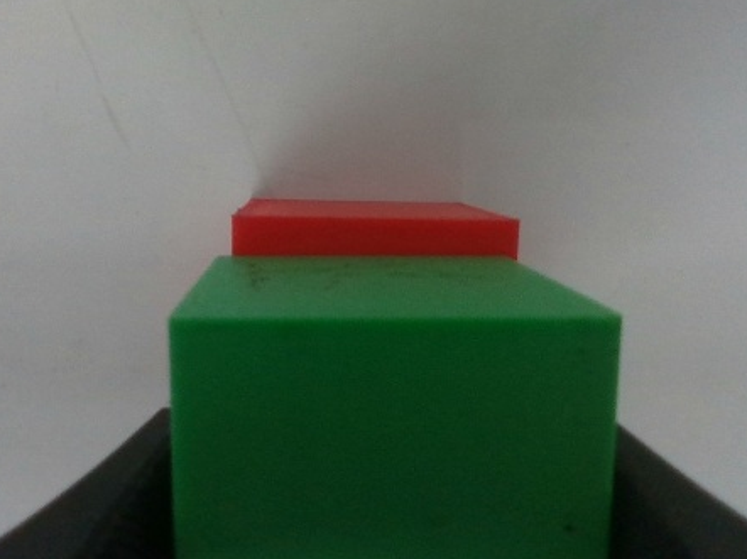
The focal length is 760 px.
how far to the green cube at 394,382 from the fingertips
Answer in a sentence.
The straight-line distance between the gripper tips and the green cube at 394,382 is 1.4 in.
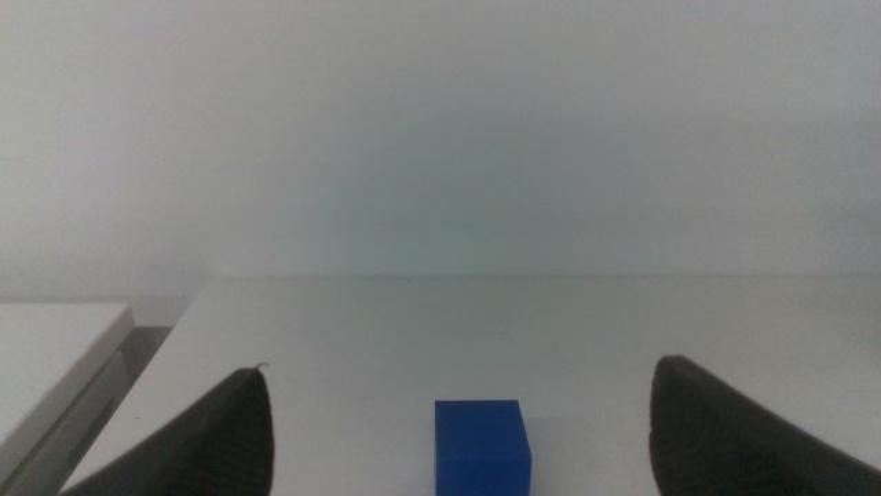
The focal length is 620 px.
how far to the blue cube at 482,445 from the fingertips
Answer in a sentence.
The straight-line distance between the gripper tips and the blue cube at 482,445 is 9.0 in.
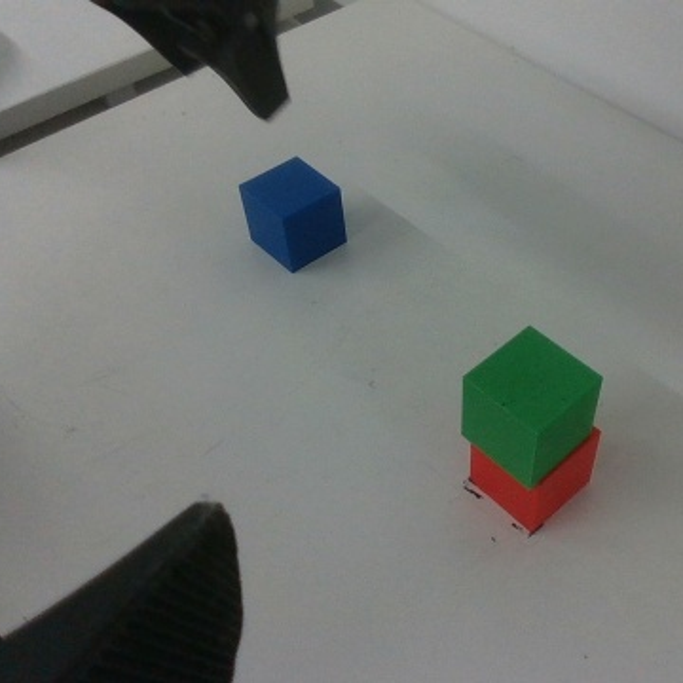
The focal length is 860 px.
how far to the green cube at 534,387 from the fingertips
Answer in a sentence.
The straight-line distance between the gripper tips and the green cube at 534,387 is 11.9 in.
